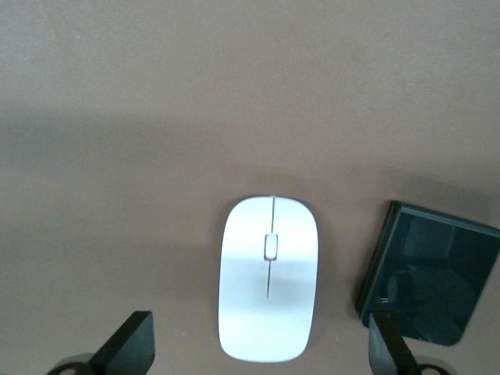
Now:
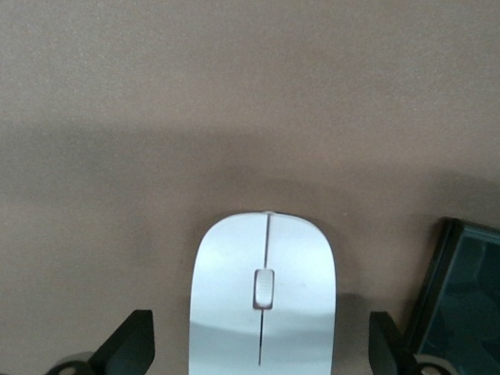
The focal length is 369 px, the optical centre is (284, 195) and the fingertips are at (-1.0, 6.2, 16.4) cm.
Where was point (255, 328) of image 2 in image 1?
[265, 272]
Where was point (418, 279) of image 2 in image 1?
[373, 242]
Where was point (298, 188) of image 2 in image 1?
[292, 179]
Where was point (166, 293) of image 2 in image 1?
[198, 253]
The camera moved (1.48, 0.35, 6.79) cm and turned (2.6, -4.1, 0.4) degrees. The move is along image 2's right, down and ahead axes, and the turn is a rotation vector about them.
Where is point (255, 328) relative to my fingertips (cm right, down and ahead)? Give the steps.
In image 1: (265, 272)
Lens distortion: small
Corrected for the turn = (265, 272) rotated by (-2.6, 4.1, -0.4) degrees = (292, 290)
Shift in y = 290 - 328 = -38 px
Pixels from centre = 290 - 195 = 95 px
Depth = (focal length × move down - pixels from centre × move ahead) / shift = (369 × 0.35 - 95 × 6.79) / (-38) = (129.15 - 645.05) / (-38) = -515.9 / (-38) = 13.6 cm
Right of the camera = (x - centre x) × depth / focal length = (255 - 284) × 13.6 / 369 = -1.1 cm
Down from the camera = (y - centre y) × depth / focal length = (328 - 195) × 13.6 / 369 = 4.9 cm
Offset = (right, down, depth) - fingertips = (-1.1, 4.9, 13.6) - (-1.0, 6.2, 16.4) = (-0.1, -1.3, -2.8) cm
Would closing now pinch that exact spot? maybe
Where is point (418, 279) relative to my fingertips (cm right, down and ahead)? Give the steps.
In image 1: (373, 242)
Lens distortion: small
Corrected for the turn = (373, 242) rotated by (-2.6, 4.1, -0.4) degrees = (403, 260)
Shift in y = 260 - 279 = -19 px
Pixels from centre = 260 - 195 = 65 px
Depth = (focal length × move down - pixels from centre × move ahead) / shift = (369 × 0.35 - 65 × 6.79) / (-19) = (129.15 - 441.35) / (-19) = -312.2 / (-19) = 16.4 cm
Right of the camera = (x - centre x) × depth / focal length = (418 - 284) × 16.4 / 369 = 6.0 cm
Down from the camera = (y - centre y) × depth / focal length = (279 - 195) × 16.4 / 369 = 3.7 cm
Offset = (right, down, depth) - fingertips = (6.0, 3.7, 16.4) - (-1.0, 6.2, 16.4) = (7.0, -2.5, 0.0) cm
Would closing now pinch that exact spot? no
